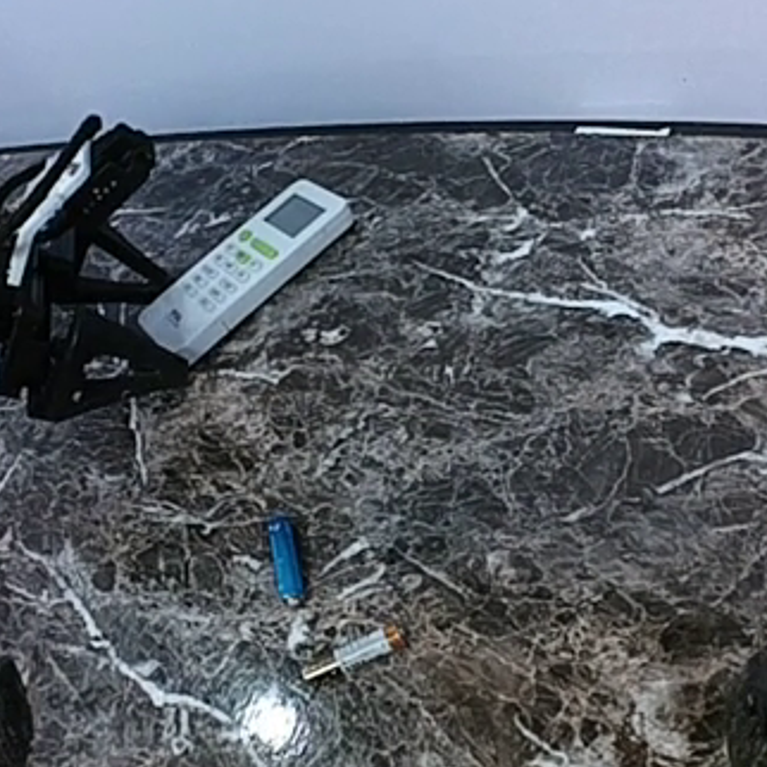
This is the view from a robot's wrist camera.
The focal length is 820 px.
Question: Is the white remote control @ x=263, y=256 further left than the gripper is? Yes or no?
Answer: Yes

Question: gripper pushed 40 centimetres where it points... still short of the blue battery @ x=284, y=537? Yes or no?
Answer: No

Question: Which way, and how far, should the hand shift sideways to be centered on the blue battery @ x=284, y=537?
Answer: Centering the tool tip on the blue battery @ x=284, y=537 calls for a sideways translation of 4.1 centimetres to the left.

